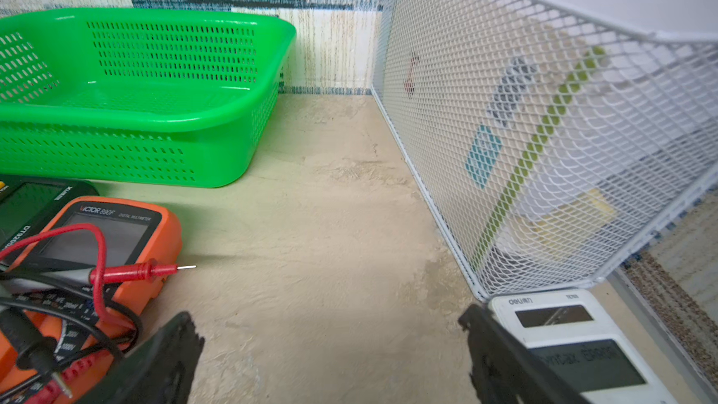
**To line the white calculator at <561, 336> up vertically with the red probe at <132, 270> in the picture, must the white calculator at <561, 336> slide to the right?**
no

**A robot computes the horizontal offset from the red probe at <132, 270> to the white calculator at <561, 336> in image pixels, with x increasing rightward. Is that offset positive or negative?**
positive

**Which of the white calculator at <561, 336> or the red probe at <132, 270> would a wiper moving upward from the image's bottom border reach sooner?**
the white calculator

